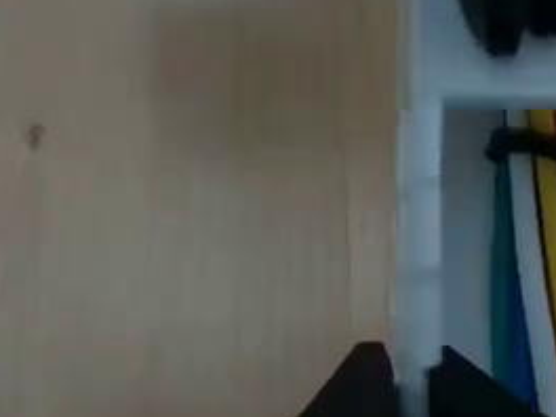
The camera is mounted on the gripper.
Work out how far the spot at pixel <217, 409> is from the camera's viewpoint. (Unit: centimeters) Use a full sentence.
The estimated depth of the spot at pixel <217, 409> from the camera is 14.3 cm.

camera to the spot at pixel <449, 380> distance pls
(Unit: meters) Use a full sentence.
Relative to the camera, the spot at pixel <449, 380> sits at a depth of 0.086 m.

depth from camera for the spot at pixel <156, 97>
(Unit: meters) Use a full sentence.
The spot at pixel <156, 97> lies at roughly 0.165 m from the camera.

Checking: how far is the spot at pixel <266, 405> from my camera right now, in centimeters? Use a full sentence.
The spot at pixel <266, 405> sits 14.2 cm from the camera.

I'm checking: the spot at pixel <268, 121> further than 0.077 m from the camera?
Yes.

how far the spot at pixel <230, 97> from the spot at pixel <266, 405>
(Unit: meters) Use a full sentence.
From the spot at pixel <230, 97> to the spot at pixel <266, 405> it is 0.070 m.

